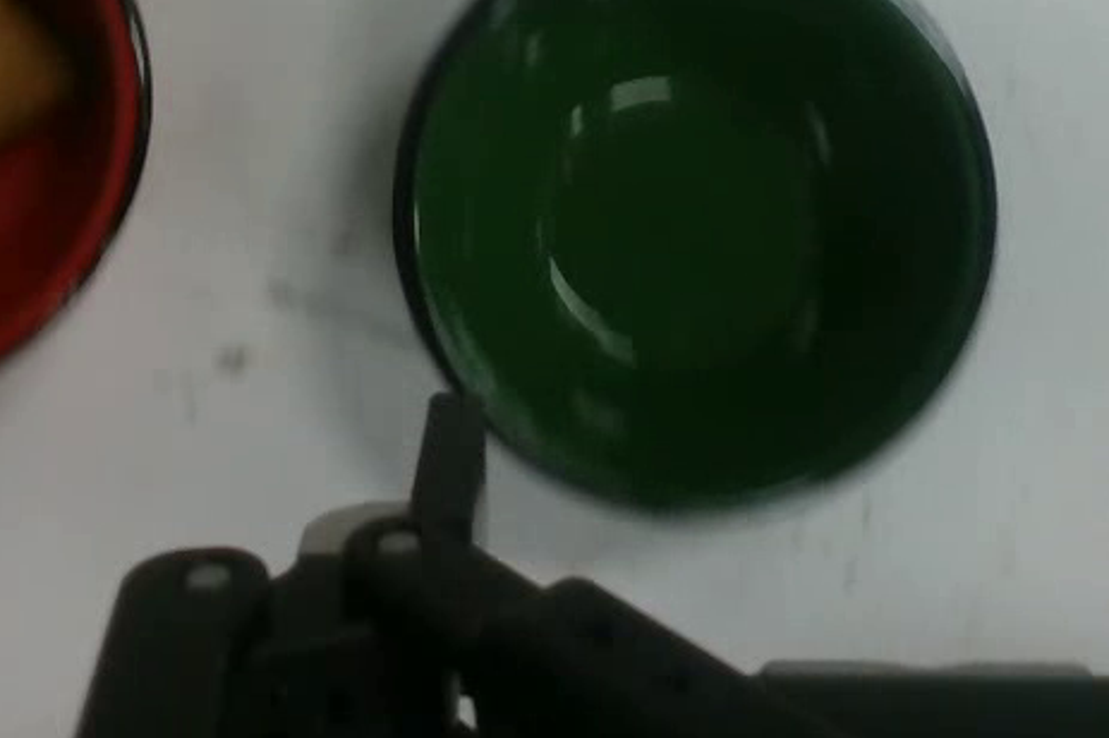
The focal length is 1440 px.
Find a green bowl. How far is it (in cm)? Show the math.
Position in the image: (695, 200)
Endpoints: (396, 208), (995, 208)
Size in pixels = 995 - 396 = 599 px
True size: about 16.2 cm
Depth = focal length * true size / size in pixels = 1440 * 16.2 / 599 = 38.9 cm
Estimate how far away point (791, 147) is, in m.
0.432
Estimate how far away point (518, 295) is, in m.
0.415
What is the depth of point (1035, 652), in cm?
43.8
